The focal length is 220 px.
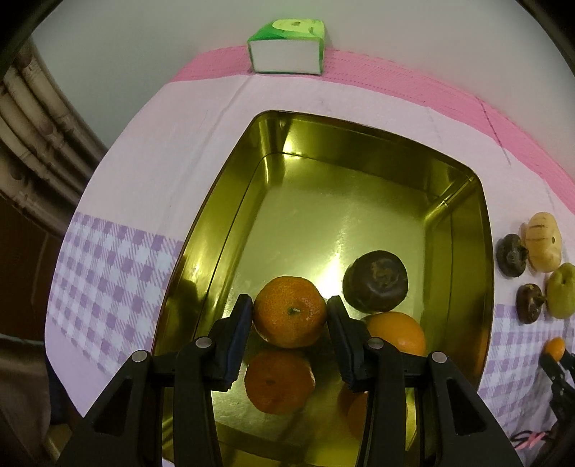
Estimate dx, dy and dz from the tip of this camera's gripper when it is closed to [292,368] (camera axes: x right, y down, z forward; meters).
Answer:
(0.002, 0.030, -0.028)

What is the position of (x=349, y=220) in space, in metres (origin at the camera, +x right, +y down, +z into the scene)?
(0.045, -0.017, 0.158)

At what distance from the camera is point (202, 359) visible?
68mm

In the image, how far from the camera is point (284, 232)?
156mm

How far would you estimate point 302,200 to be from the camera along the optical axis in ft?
0.538

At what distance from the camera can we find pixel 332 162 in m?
0.172

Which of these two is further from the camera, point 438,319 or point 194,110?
point 194,110

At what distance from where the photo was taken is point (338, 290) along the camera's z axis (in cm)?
14.1

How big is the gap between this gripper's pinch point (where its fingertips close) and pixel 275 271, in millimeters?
24

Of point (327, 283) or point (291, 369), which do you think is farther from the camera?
point (327, 283)

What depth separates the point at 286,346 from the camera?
107 millimetres

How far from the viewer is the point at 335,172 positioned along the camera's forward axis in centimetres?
17.2

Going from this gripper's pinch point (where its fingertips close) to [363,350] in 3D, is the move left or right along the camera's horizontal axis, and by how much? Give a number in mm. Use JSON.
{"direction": "right", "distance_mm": 29}

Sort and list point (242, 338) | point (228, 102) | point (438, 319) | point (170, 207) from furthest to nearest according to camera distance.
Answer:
point (228, 102) > point (170, 207) > point (438, 319) > point (242, 338)

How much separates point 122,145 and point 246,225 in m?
0.224

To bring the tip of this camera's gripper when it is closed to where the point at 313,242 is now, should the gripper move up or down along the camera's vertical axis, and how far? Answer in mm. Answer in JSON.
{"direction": "up", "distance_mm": 35}

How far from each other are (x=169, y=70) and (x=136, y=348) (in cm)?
56.4

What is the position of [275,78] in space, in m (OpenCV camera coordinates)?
(-0.017, -0.219, 0.233)

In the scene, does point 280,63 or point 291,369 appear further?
point 280,63

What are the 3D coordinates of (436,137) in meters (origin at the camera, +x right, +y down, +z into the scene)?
(0.171, -0.124, 0.192)

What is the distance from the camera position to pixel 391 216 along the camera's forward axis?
0.518 ft

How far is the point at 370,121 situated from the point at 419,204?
0.105 meters

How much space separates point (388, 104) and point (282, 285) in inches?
9.84

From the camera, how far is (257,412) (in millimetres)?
114

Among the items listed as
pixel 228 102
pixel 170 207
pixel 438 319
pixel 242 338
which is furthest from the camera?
pixel 228 102

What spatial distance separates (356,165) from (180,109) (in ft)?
0.753
